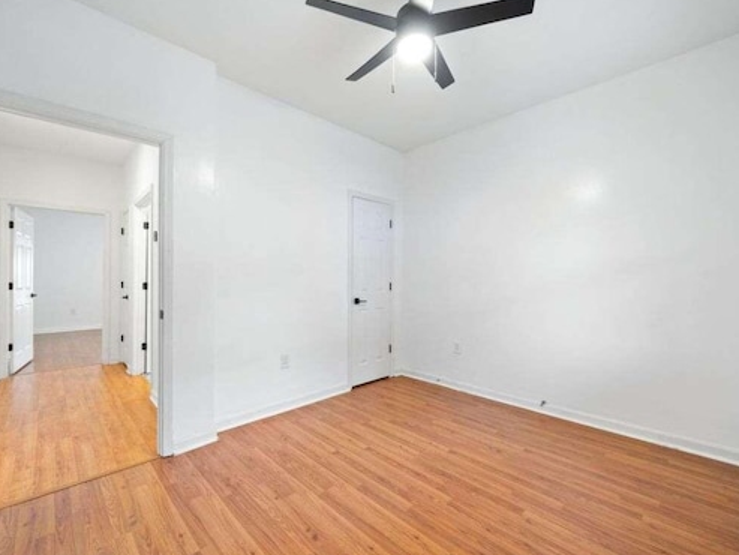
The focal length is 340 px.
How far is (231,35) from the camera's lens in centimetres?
227

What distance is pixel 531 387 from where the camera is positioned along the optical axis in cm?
327

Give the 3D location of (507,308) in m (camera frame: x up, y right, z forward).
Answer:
(-0.30, 1.36, 3.44)

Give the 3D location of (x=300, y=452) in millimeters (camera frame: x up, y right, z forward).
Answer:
(-1225, -490, 2427)

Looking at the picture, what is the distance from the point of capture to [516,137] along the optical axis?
3368 millimetres

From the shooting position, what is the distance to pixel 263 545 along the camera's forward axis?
5.20 ft

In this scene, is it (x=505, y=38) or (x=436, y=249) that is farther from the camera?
(x=436, y=249)

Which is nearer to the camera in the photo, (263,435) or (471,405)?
(263,435)

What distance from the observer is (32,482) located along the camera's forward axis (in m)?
2.00

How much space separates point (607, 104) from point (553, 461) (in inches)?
110

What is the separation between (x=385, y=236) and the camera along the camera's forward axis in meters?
4.26

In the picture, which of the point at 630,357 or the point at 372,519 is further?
the point at 630,357

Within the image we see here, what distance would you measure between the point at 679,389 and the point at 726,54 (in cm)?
232

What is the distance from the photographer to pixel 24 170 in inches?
160

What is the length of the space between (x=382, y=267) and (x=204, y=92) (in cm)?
254

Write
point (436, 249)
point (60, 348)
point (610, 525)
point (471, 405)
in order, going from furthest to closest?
point (60, 348), point (436, 249), point (471, 405), point (610, 525)

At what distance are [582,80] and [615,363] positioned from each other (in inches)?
90.6

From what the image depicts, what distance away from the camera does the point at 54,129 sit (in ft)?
11.7

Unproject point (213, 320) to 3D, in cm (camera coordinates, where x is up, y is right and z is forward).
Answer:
(-32, -118, 257)

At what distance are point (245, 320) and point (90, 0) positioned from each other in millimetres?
2276

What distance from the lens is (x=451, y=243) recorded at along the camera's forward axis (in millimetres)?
3913

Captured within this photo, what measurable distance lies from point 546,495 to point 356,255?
266 cm

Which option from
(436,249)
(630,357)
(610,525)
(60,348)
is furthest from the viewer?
(60,348)
